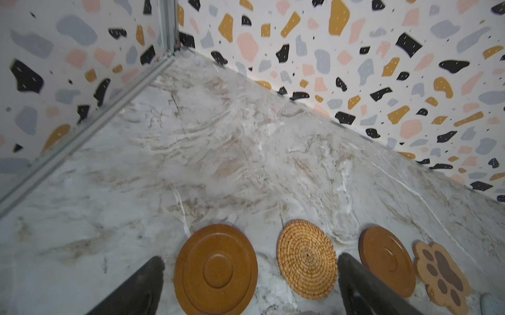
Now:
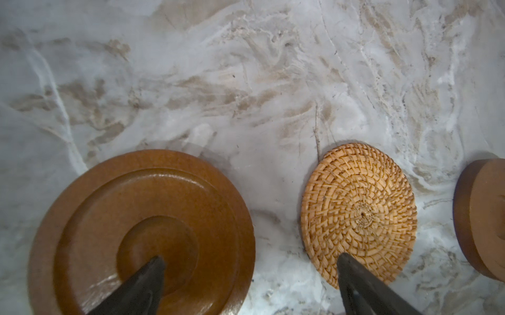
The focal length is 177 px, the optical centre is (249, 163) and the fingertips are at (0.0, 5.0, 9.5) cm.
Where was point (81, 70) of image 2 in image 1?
[190, 195]
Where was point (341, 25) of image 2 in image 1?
[287, 169]
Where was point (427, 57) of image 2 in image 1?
[329, 179]
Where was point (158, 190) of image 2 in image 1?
[218, 240]
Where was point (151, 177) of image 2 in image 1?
[215, 234]
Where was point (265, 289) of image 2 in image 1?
[263, 293]
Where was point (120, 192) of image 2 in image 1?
[204, 241]
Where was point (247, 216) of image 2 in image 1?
[254, 253]
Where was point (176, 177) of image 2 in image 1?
[225, 235]
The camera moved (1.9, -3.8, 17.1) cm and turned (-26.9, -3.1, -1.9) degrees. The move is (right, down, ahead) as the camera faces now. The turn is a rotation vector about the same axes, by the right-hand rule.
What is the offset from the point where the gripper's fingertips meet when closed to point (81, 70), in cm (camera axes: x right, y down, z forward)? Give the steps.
In image 1: (190, 195)
Lens distortion: small
With the camera's turn undone = (190, 195) rotated by (26.9, 3.1, 1.9) degrees = (199, 108)
Parallax in x = 199 − 81 = 118 px
Pixels from centre = 199 − 249 = -50 px
Depth = (focal length × move right − pixels from centre × move ahead) ÷ parallax = (177 × 1.9 − (-50) × 17.1) ÷ 118 = (336.3 − (-855)) ÷ 118 = 1191.3 ÷ 118 = 10.1 cm
Right of the camera ≈ -9.6 cm
Down from the camera ≈ -5.0 cm
From the fingertips = (right, down, depth) − fingertips = (-9.6, -5.0, 10.1) − (0.0, 5.0, 9.5) = (-9.6, -10.0, 0.6) cm
Between the fingers? no
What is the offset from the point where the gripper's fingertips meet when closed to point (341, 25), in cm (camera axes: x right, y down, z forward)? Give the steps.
In image 1: (287, 169)
Lens distortion: small, but non-square pixels can throw off triangulation
Depth ≈ 15.0 cm
Right of the camera ≈ 7.8 cm
Down from the camera ≈ -11.0 cm
From the fingertips = (right, down, depth) − fingertips = (7.8, -11.0, 15.0) − (0.0, 5.0, 9.5) = (7.8, -16.0, 5.5) cm
Between the fingers? no
